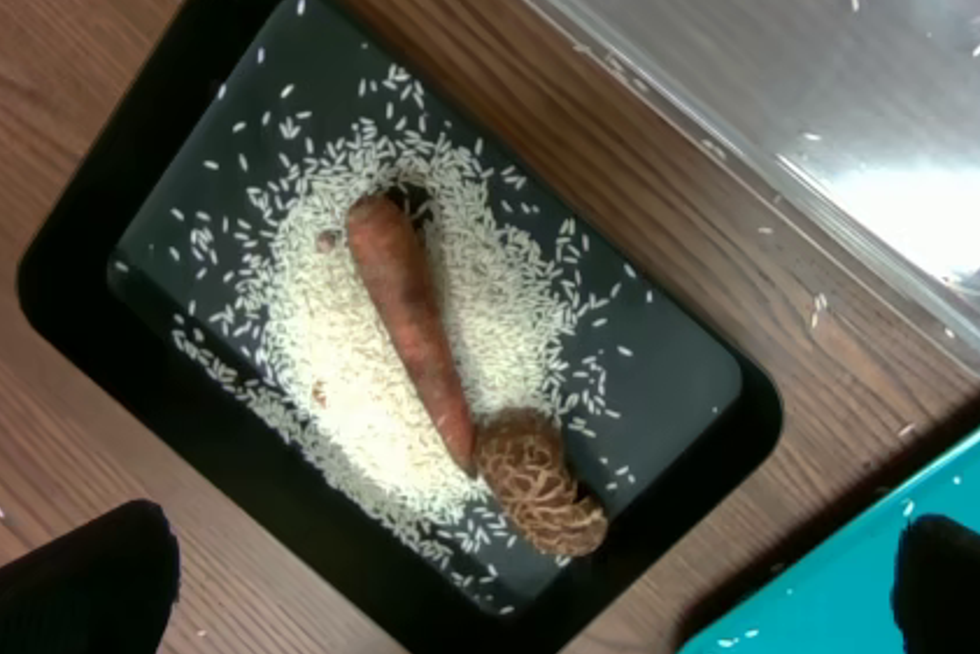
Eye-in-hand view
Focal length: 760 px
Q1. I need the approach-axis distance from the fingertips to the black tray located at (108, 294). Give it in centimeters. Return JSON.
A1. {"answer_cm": 23.6}

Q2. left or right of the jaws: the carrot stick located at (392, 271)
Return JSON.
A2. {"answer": "left"}

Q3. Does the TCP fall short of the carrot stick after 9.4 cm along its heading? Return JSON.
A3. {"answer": true}

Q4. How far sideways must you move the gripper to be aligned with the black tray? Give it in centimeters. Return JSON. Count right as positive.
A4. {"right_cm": -19.7}

